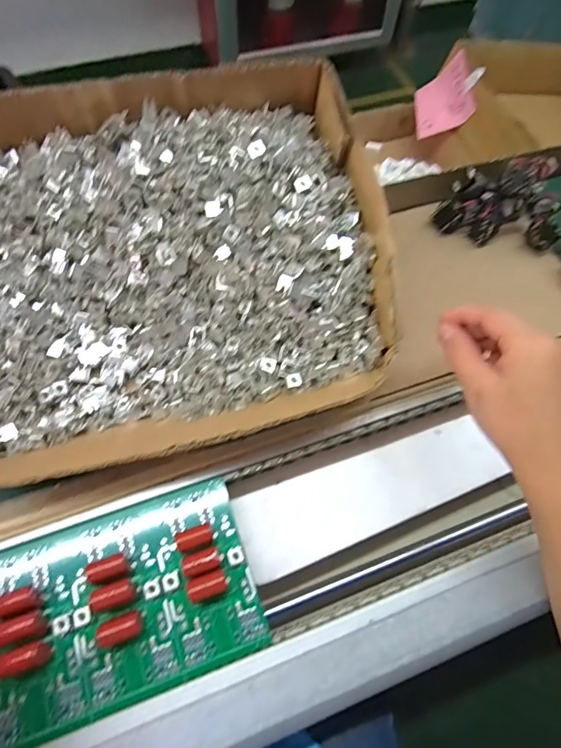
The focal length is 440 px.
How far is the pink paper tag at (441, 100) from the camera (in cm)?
60.9
